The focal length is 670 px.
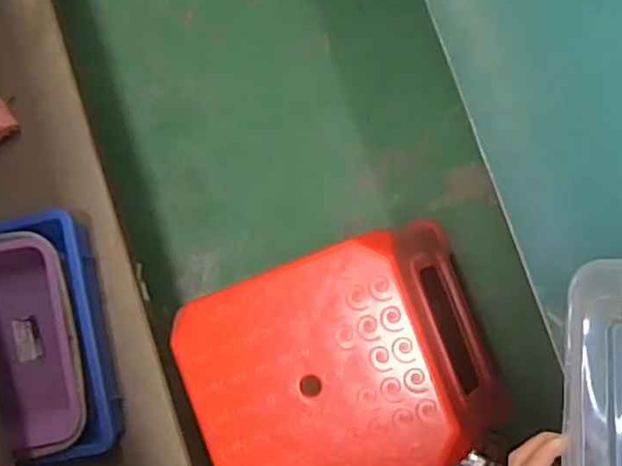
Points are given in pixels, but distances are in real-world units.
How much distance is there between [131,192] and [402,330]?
29.79 inches

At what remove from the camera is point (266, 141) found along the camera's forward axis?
132.2cm

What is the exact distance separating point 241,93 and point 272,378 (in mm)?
702

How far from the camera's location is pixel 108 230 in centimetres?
114.1

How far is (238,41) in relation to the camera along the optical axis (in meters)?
1.33

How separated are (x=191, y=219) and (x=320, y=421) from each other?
25.63 inches

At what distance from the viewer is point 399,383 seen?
74.0 cm

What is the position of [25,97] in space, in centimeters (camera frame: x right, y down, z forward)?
(-44.9, -21.3, 118.5)

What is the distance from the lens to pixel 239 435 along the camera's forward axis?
2.577ft

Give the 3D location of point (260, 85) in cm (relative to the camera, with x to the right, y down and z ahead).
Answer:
(-8.6, -27.5, 132.6)

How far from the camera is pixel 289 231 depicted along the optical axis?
1294 millimetres

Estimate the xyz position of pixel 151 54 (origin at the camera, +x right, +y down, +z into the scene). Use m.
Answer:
(-0.290, -0.331, 1.354)

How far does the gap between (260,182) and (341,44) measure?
299 mm

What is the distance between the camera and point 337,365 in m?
0.76

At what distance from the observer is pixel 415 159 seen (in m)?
1.23

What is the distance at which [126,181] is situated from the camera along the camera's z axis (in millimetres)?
1342
